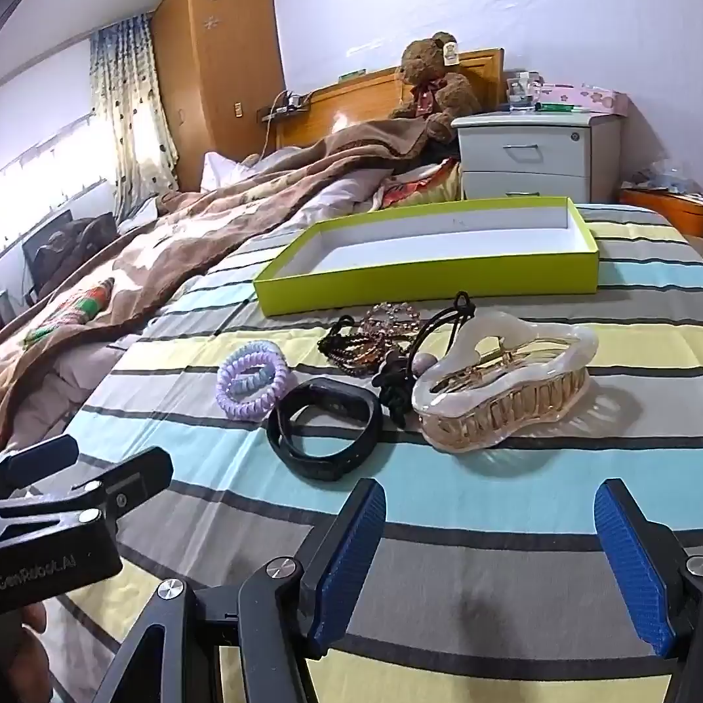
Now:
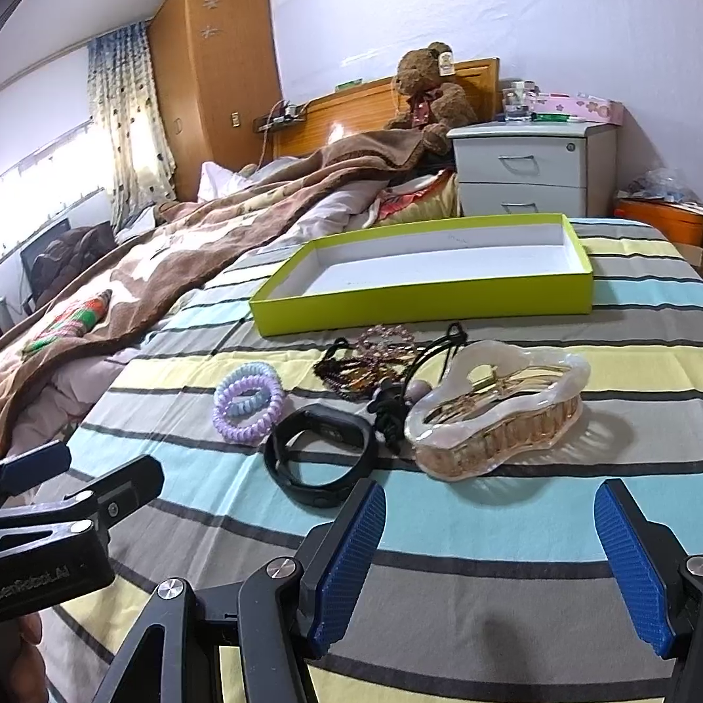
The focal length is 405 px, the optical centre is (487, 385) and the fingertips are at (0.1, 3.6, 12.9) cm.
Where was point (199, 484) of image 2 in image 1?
[200, 461]
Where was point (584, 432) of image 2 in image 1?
[592, 406]
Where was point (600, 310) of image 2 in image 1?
[605, 290]
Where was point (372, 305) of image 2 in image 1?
[377, 283]
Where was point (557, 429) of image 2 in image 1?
[564, 401]
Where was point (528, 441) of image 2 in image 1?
[535, 413]
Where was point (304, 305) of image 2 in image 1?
[309, 283]
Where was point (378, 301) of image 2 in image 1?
[383, 279]
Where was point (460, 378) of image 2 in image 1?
[467, 348]
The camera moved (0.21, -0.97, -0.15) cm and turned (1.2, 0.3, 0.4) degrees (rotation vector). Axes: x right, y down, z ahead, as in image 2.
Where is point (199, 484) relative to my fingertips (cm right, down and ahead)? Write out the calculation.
Same point in image 1: (200, 461)
Lens distortion: too large to triangulate
Estimated depth ≈ 18.8 cm
Right of the camera ≈ -16.9 cm
Down from the camera ≈ 5.8 cm
Offset = (right, down, depth) − fingertips = (-16.9, 5.8, 18.8) − (0.1, 3.6, 12.9) = (-17.0, 2.2, 5.9) cm
Between the fingers? no
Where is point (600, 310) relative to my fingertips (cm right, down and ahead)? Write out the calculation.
Same point in image 1: (605, 290)
Lens distortion: too large to triangulate
Estimated depth ≈ 29.3 cm
Right of the camera ≈ 8.5 cm
Down from the camera ≈ -5.7 cm
Offset = (right, down, depth) − fingertips = (8.5, -5.7, 29.3) − (0.1, 3.6, 12.9) = (8.4, -9.3, 16.4) cm
Between the fingers? no
